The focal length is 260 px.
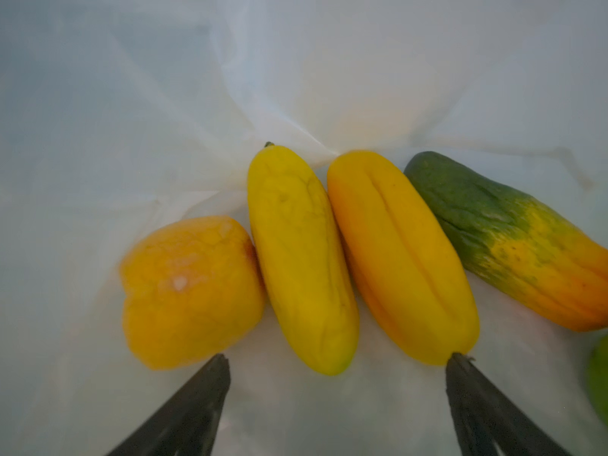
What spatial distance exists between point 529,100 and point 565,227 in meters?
0.152

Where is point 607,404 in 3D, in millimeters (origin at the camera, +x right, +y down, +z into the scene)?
(132, 73, 96)

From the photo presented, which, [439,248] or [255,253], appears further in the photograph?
[255,253]

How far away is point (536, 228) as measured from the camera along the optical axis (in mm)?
116

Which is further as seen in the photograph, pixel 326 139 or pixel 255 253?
pixel 326 139

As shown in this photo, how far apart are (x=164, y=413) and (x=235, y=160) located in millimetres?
184

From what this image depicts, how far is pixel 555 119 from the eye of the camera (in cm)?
18.7

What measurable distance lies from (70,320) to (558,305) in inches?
11.27

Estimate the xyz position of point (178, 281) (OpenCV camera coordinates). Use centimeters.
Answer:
(-5.4, 2.2, 12.1)

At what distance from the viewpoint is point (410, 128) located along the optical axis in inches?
8.20

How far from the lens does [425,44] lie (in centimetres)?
25.4

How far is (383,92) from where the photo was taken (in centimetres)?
23.2

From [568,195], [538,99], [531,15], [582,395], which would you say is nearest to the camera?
[582,395]

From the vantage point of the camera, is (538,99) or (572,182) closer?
(572,182)

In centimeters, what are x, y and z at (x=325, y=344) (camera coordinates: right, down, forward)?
(1.1, 5.0, 11.7)

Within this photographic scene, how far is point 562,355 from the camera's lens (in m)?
0.124

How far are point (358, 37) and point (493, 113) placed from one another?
0.545ft

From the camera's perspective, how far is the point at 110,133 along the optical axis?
0.264 meters

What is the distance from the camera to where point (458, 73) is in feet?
0.746

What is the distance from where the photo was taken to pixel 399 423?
12.8cm

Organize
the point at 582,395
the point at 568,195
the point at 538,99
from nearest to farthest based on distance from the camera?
the point at 582,395
the point at 568,195
the point at 538,99

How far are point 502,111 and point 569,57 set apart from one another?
10.7 cm

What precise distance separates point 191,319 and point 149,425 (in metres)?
0.055
